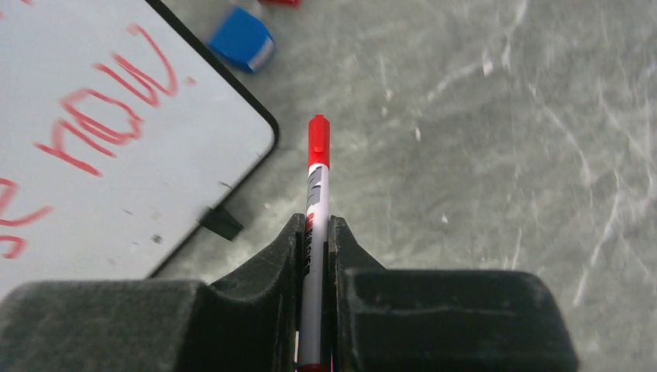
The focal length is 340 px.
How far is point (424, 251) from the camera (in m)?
0.239
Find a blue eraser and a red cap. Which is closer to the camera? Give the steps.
Blue eraser: at (242, 42), depth ≈ 27.4 cm
Red cap: at (320, 124), depth ≈ 18.7 cm
Comparison: 18.7 < 27.4
Closer: red cap
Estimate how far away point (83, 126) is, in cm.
18.2
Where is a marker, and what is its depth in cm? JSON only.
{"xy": [313, 332], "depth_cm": 9.7}
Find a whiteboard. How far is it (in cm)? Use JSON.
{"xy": [135, 136], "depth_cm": 19.6}
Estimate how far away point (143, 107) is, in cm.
19.1
